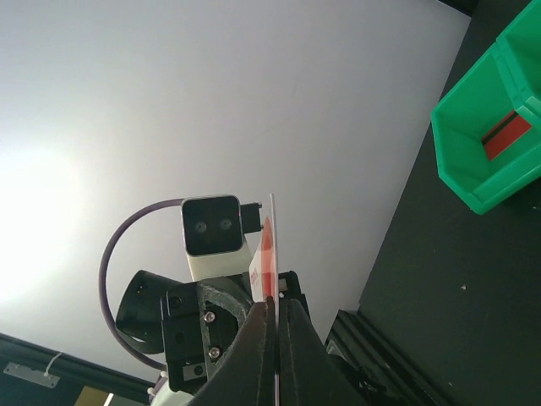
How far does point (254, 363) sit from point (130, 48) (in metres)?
0.737

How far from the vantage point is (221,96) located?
2.230ft

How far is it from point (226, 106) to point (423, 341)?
54.0 centimetres

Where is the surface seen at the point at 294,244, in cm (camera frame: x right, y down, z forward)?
(5.9, 8.5, 70.7)

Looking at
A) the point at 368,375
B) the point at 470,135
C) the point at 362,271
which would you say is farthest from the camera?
the point at 362,271

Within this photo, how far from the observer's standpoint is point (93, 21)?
64.6 cm

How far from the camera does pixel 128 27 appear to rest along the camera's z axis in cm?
65.3

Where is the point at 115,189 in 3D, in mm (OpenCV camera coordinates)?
(-305, -28, 662)

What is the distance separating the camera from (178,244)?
0.673 meters

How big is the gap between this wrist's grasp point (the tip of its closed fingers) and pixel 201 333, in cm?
14.3

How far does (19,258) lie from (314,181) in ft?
2.008

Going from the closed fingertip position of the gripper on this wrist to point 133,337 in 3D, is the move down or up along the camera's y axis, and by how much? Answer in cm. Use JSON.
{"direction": "down", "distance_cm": 7.8}

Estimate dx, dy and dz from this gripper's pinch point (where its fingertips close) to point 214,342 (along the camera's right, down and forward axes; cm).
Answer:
(-3.5, 5.1, 10.6)

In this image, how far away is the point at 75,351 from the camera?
0.669m

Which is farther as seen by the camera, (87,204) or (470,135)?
(87,204)

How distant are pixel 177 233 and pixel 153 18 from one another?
1.433 ft

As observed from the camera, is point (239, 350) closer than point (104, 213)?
Yes

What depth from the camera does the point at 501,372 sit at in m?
0.326

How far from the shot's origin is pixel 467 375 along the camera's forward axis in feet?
1.186

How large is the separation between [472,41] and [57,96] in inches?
32.18

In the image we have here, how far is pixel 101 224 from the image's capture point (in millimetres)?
662

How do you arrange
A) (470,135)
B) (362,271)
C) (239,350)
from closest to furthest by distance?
1. (239,350)
2. (470,135)
3. (362,271)

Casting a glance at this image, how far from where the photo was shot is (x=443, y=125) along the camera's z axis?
0.479 m

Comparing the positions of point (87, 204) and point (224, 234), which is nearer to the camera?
point (224, 234)

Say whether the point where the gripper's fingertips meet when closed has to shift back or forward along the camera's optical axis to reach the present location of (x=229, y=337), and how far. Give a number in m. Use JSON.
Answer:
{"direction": "forward", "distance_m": 0.107}

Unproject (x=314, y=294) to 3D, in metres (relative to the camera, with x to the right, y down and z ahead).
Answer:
(0.101, 0.196, 0.716)

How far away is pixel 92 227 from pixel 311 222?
0.448 metres
